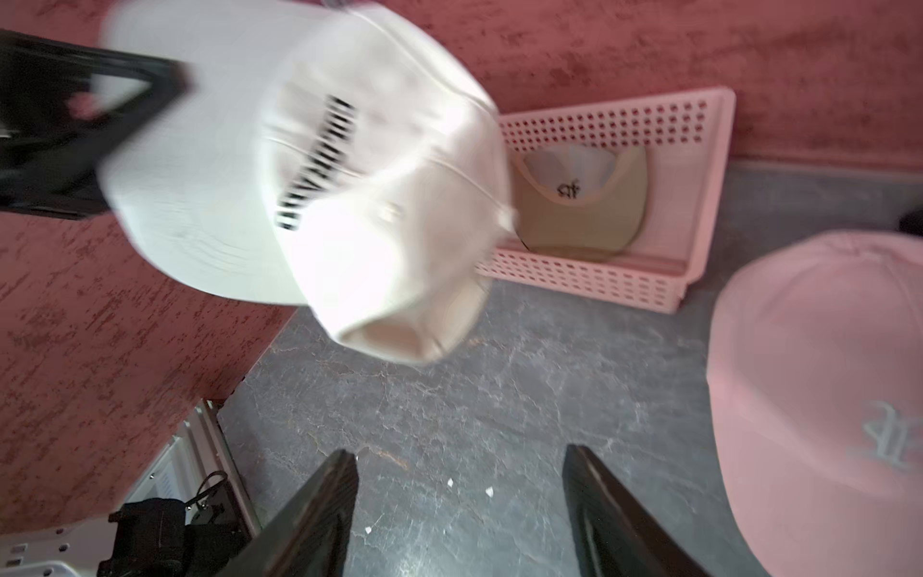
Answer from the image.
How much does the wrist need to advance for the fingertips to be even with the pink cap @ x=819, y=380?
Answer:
Still 11.0 centimeters.
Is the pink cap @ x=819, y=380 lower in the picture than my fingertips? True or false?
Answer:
False.
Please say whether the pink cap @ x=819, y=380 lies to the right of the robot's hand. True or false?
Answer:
true
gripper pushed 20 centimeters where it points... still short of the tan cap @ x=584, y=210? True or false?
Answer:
true
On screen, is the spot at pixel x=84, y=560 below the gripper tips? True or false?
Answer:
True.
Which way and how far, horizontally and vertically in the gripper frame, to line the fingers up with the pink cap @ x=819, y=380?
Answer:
You'd move 24.8 centimeters right and 6.7 centimeters down.
